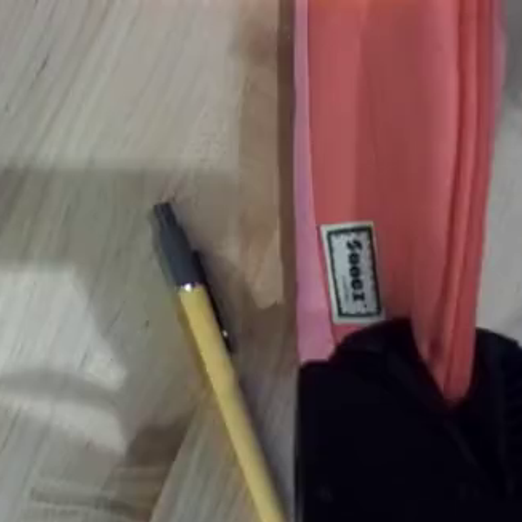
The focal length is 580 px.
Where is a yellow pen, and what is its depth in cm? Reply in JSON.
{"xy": [181, 261], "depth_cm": 22.1}
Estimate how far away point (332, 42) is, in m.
0.189
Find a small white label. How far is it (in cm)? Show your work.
Pixel: (348, 239)
Endpoints: (329, 275), (375, 270)
Size in pixels = sqrt((375 - 329)^2 + (275 - 270)^2) = 46 px
Real size ≈ 1.6 cm
Distance from the camera = focal length * real size / size in pixels = 580 * 1.6 / 46 = 20.2 cm
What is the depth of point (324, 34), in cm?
19.1
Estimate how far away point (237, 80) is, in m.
0.235
